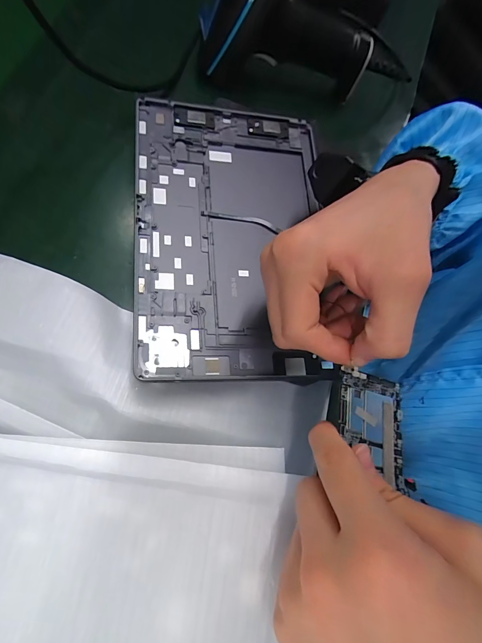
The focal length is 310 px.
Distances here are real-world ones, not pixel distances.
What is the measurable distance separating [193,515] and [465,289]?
241 mm

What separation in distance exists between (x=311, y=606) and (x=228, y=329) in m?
0.173

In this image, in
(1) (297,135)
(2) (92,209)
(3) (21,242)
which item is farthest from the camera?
(1) (297,135)

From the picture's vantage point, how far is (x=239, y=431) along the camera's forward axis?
23.4 cm

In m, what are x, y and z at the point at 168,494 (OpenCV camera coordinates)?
(-0.043, 0.101, 0.166)

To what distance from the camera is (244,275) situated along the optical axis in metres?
0.269

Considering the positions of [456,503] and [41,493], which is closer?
[41,493]

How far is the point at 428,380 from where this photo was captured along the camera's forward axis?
21.2cm

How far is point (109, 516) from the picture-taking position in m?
0.157

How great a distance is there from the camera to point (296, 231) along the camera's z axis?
17.5 centimetres

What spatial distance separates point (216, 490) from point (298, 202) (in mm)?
259

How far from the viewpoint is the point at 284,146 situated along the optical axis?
33.2 cm

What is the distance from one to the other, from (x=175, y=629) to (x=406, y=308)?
0.692ft

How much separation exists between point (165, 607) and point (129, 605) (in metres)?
0.020

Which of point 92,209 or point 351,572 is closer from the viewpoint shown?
point 351,572

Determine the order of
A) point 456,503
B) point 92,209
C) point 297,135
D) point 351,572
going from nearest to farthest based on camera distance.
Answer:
point 351,572 → point 456,503 → point 92,209 → point 297,135

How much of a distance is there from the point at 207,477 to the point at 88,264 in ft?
0.642

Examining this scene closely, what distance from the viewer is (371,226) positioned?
177 millimetres

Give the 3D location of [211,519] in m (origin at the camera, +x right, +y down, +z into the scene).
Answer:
(-0.019, 0.118, 0.169)

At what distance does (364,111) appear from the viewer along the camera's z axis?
426mm

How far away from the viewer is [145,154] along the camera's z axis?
284mm

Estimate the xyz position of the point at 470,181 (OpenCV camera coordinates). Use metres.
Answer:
(0.167, -0.100, 0.277)
